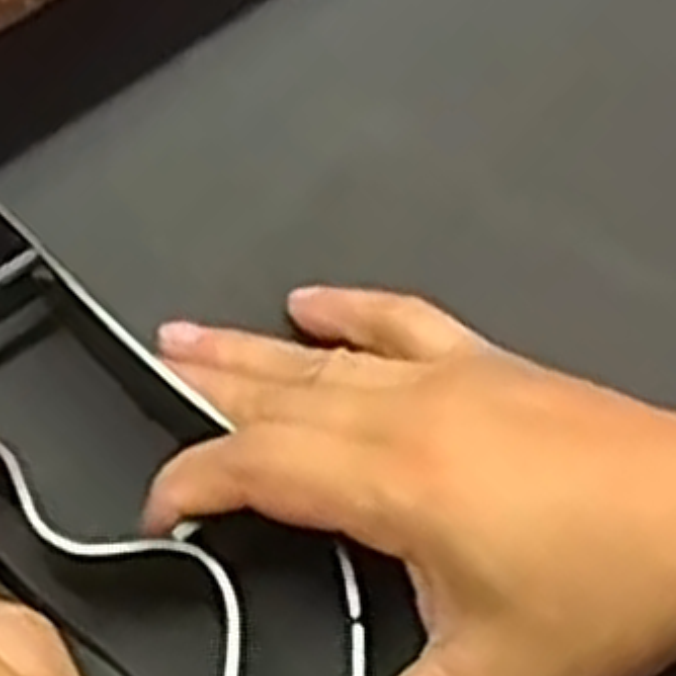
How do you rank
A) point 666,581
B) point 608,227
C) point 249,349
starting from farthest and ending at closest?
point 608,227, point 249,349, point 666,581

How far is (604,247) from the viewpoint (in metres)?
0.46

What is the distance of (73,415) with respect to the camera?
44.2 centimetres

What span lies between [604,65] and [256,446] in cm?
21.7

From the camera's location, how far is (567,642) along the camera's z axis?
349 mm

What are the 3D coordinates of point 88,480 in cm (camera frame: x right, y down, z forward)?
(-6.8, 3.9, 42.9)

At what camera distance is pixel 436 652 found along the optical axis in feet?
1.18

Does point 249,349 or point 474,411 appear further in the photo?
point 249,349

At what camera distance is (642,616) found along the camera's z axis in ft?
1.14

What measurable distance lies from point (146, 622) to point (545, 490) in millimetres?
113

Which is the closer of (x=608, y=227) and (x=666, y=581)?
(x=666, y=581)

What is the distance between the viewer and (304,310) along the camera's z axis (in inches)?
17.19

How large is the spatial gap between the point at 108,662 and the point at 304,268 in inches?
5.13

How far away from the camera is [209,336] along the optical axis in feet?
1.38

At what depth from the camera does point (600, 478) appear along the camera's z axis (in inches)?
13.86

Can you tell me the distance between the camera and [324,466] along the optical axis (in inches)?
13.97

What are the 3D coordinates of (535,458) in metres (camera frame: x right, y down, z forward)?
(0.044, 0.027, 0.355)

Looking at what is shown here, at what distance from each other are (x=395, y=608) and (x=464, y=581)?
2.5 centimetres

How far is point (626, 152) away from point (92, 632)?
0.22m

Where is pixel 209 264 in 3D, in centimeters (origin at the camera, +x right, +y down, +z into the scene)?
(-3.7, -2.1, 45.5)

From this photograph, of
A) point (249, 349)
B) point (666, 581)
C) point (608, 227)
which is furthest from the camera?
point (608, 227)

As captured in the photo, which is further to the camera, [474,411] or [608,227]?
[608,227]
